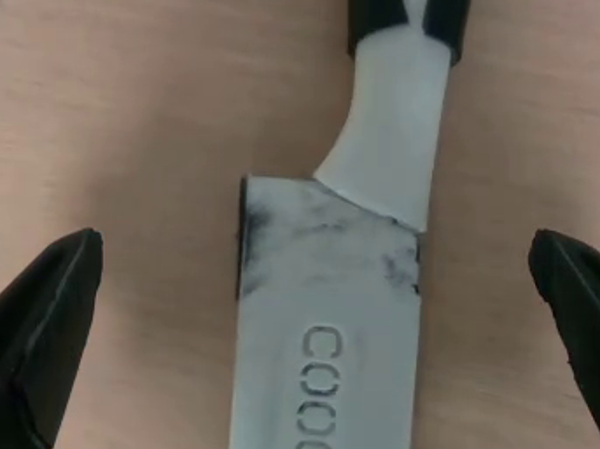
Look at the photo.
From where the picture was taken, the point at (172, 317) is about 6.3in away.
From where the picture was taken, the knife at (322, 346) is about 5.7in away.
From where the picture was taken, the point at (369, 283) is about 5.8in away.
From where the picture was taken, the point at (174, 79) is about 6.9in away.
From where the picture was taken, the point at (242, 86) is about 6.9in away.
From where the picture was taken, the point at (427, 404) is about 6.3in away.
